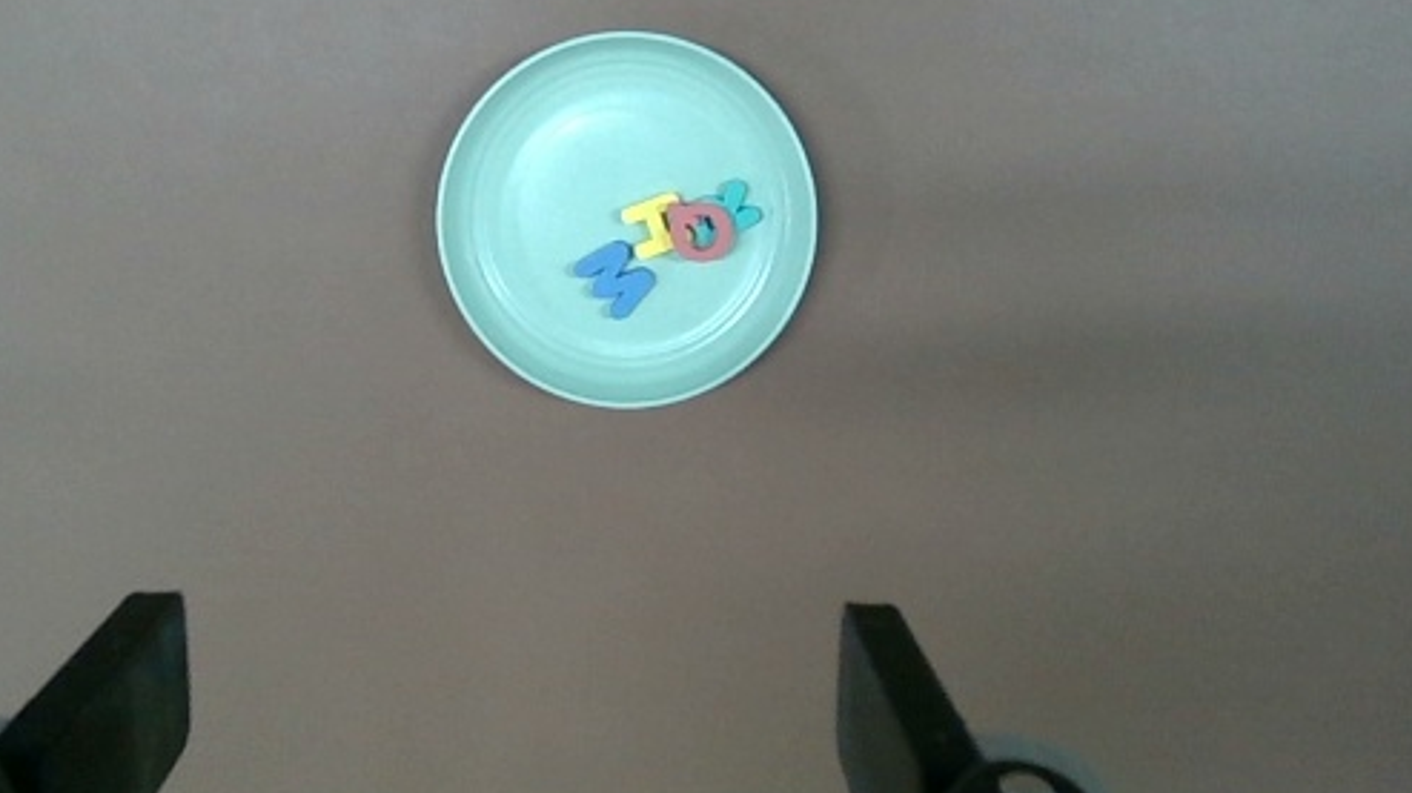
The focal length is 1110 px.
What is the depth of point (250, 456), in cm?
64.0
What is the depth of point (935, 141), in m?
0.592
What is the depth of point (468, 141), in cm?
58.8
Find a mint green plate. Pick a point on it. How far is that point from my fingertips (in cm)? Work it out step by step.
Where the fingertips would meet: at (514, 660), depth ≈ 16.4 cm
Mint green plate: at (605, 121), depth ≈ 59.7 cm
Ahead = object depth - fingertip depth = 59.7 - 16.4 = 43.3 cm
Right of the fingertips ≈ 2.2 cm
Down from the fingertips ≈ -12.6 cm
Distance = √(ahead² + right² + down²) = √(43.3² + 2.2² + (-12.6)²) = 45.1 cm
